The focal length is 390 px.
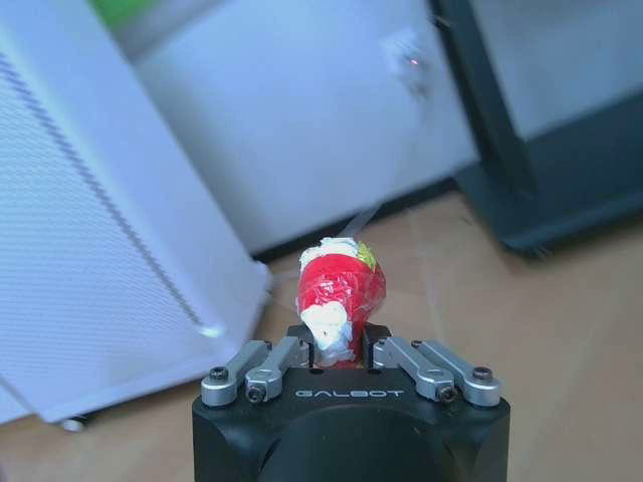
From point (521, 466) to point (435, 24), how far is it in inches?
31.01

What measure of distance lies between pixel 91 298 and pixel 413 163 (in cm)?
82.8

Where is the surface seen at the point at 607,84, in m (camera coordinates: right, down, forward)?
(0.689, -0.379, 0.927)

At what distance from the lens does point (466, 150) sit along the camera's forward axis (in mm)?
1034

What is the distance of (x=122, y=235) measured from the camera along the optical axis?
65.8 centimetres

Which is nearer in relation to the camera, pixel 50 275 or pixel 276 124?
pixel 50 275

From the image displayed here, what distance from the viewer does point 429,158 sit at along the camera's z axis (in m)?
1.056

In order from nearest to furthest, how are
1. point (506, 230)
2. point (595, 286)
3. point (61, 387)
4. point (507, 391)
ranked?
point (507, 391) < point (595, 286) < point (506, 230) < point (61, 387)

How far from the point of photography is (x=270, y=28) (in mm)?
953

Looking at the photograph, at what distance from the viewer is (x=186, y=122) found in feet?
3.562

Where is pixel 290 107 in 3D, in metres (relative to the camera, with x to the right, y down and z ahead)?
(-0.070, -0.360, 1.036)

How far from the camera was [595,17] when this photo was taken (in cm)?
86.9

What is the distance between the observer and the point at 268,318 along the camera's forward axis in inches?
38.96

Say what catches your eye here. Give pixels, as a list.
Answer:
- crumpled red-and-white wrapper (340, 292)

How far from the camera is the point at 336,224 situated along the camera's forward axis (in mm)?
1174

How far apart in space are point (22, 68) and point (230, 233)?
484 mm

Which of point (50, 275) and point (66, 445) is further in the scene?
point (66, 445)

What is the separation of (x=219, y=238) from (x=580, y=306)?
0.685 metres
